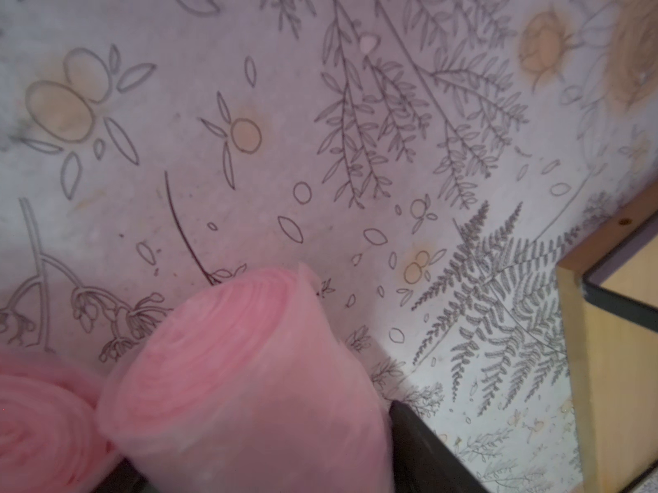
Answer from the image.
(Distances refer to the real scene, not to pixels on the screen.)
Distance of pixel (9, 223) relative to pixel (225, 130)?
5.5 cm

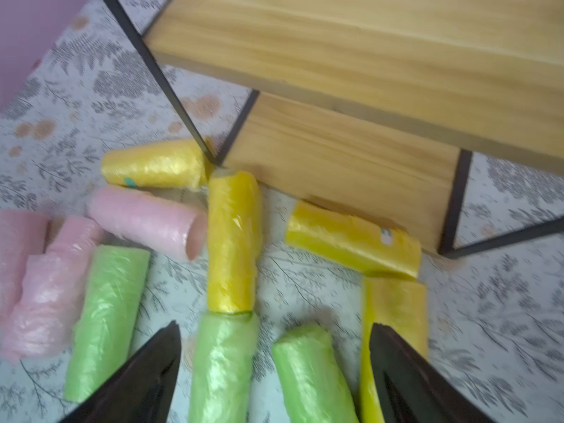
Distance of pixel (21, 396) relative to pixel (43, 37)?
60.8 cm

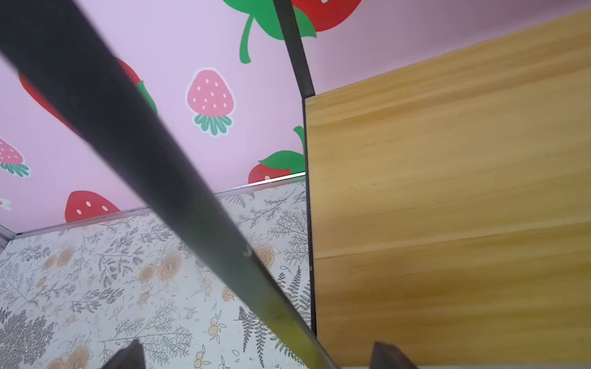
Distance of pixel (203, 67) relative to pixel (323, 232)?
27.7 cm

